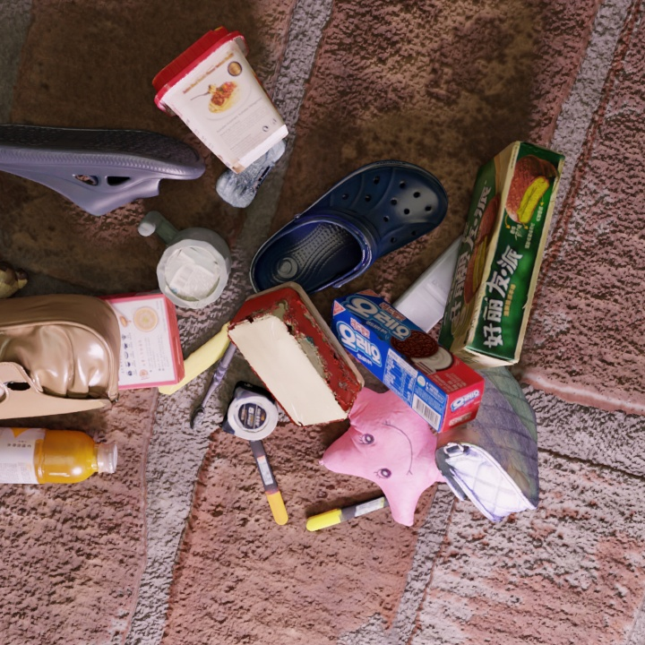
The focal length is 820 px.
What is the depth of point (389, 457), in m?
0.980
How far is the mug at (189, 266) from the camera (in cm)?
94.6
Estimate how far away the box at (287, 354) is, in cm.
95.9
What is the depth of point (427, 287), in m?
0.995
